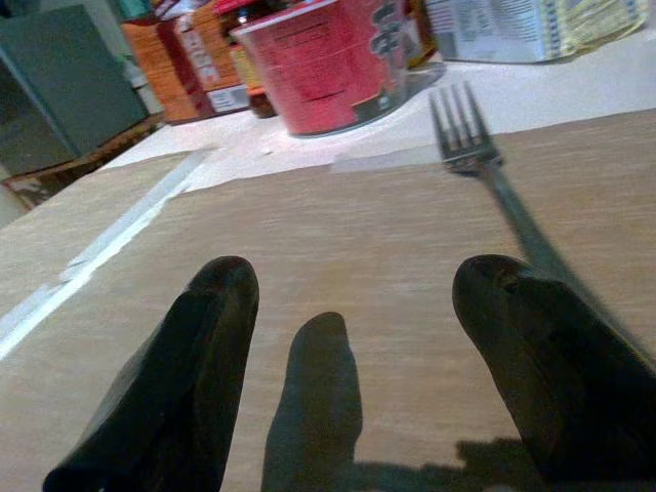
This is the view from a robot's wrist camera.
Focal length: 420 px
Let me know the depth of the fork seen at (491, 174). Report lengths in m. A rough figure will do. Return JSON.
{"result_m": 0.18}
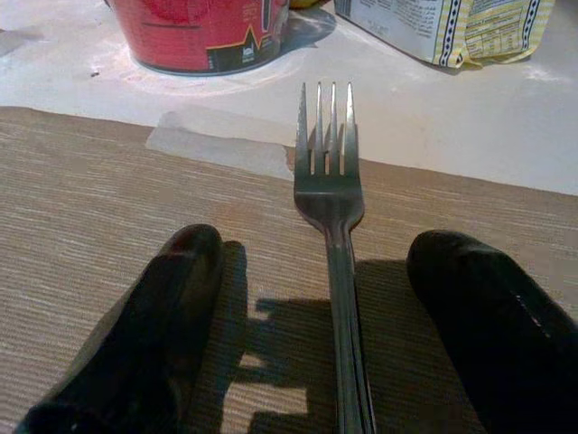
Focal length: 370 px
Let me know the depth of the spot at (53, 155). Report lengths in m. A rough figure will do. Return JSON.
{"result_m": 0.15}
